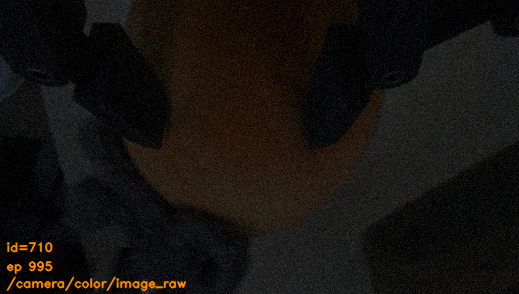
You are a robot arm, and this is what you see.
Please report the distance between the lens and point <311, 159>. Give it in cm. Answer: 9.9
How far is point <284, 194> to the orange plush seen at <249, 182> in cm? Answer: 1.6
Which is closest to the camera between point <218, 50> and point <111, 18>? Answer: point <218, 50>
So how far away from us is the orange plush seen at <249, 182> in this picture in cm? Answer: 10.0
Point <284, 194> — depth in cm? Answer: 10.6
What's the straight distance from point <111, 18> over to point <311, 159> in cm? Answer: 14.0
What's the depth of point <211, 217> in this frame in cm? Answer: 11.9
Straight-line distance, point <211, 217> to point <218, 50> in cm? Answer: 7.2
